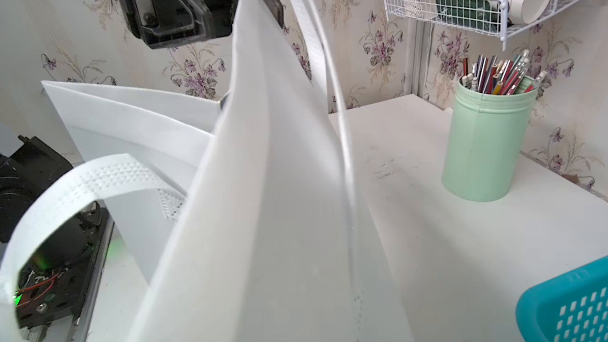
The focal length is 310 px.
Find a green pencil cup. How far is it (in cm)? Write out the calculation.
Location: (488, 120)
Edge pixels: (479, 200), (495, 95)
Apparent size = sqrt((495 - 479)**2 + (200 - 95)**2) = 106 px
True size ~ 14.9 cm
Distance = focal length * true size / apparent size = 310 * 14.9 / 106 = 43.6 cm
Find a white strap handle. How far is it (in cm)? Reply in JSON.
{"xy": [112, 175], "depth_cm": 13.0}
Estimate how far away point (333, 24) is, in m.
0.722
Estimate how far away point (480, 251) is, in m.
0.403
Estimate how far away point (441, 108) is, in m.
0.810
